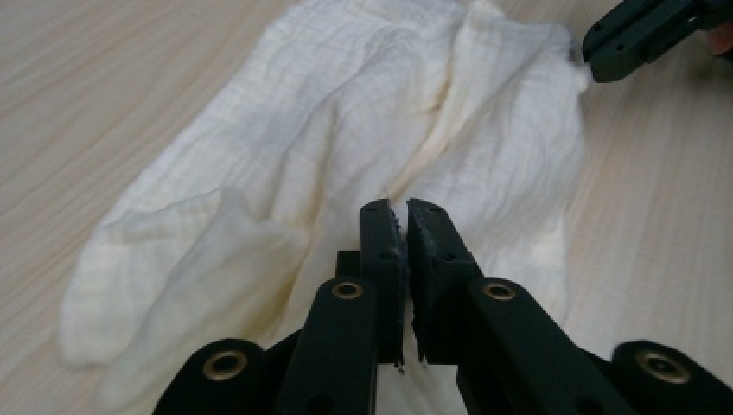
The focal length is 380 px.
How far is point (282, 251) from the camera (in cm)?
13.3
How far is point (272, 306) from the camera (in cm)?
12.8
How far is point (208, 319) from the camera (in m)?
0.112
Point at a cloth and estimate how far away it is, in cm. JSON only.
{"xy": [400, 99], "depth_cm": 17.5}
